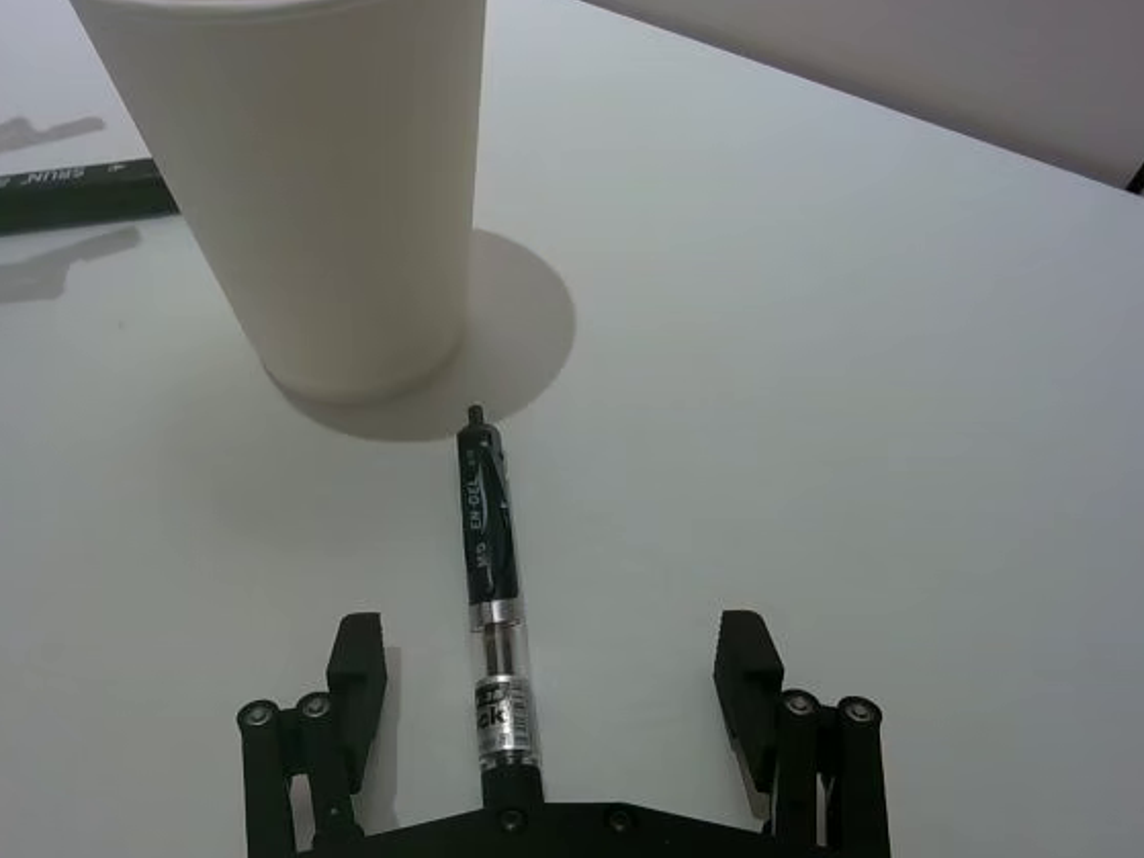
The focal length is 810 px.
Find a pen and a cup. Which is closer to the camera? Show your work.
Pen: pixel (498, 629), depth ~ 18.0 cm
Cup: pixel (301, 107), depth ~ 14.5 cm
Compare the depths: 14.5 < 18.0
Closer to the camera: cup
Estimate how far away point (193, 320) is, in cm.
25.3
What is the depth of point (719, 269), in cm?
26.5
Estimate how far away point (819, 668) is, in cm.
18.4
